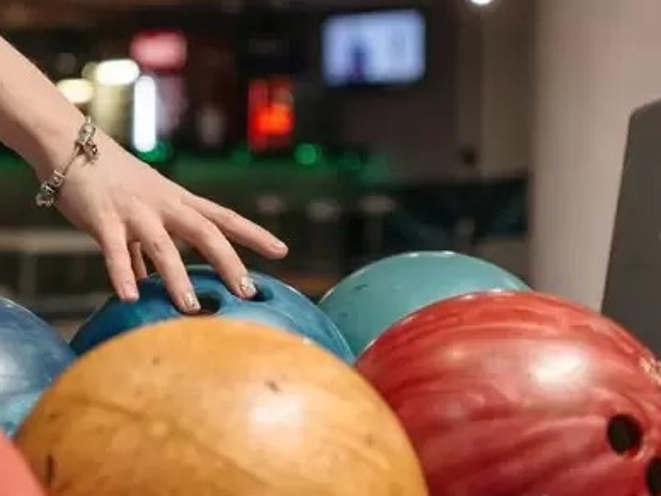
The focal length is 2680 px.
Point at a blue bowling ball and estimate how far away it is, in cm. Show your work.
Position in the image: (215, 304)
Endpoints: (86, 321), (321, 311)
Size in pixels = sqrt((321 - 86)**2 + (321 - 311)**2) = 235 px
Actual size ~ 15.7 cm
Depth = focal length * actual size / size in pixels = 2680 * 15.7 / 235 = 179.0 cm
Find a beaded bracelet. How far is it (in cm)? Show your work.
Position in the image: (65, 167)
Endpoints: (40, 205), (94, 123)
Size in pixels = sqrt((94 - 40)**2 + (205 - 123)**2) = 98 px
Actual size ~ 6.3 cm
Depth = focal length * actual size / size in pixels = 2680 * 6.3 / 98 = 172.3 cm
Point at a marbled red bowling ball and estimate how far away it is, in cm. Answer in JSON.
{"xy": [542, 478], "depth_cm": 157.9}
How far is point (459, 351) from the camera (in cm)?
162.4
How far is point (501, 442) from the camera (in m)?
1.583
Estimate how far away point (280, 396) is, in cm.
146.6
